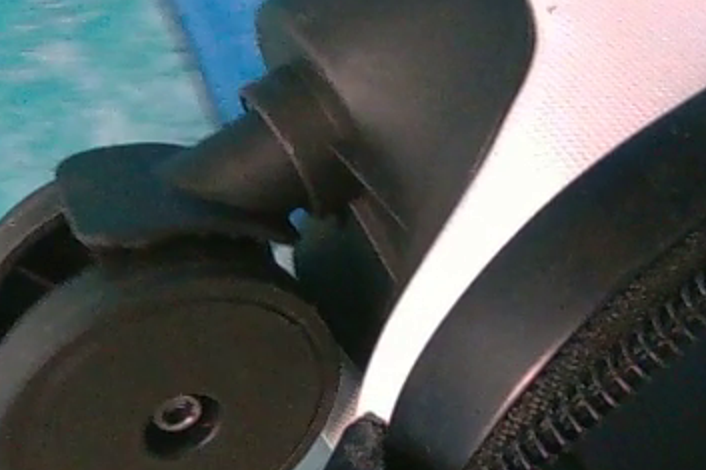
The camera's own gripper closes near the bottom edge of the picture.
Prompt: How far must the end effector move forward until its tips are level with the black caster wheel at pixel (163, 387), in cm?
Response: 2.7 centimetres

Prompt: I need to line up with the black caster wheel at pixel (163, 387). How far sideways, in cm?
Response: 4.3 centimetres to the left

